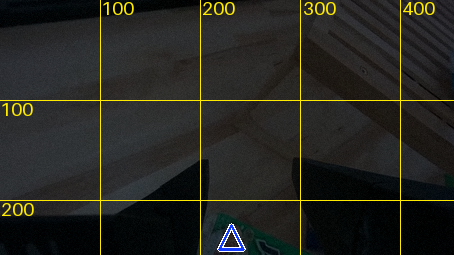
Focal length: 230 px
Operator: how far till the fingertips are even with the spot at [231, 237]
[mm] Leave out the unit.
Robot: 81
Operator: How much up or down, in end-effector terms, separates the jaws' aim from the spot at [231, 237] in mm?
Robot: 123 down
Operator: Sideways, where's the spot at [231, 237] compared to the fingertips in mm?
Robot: 8 to the left
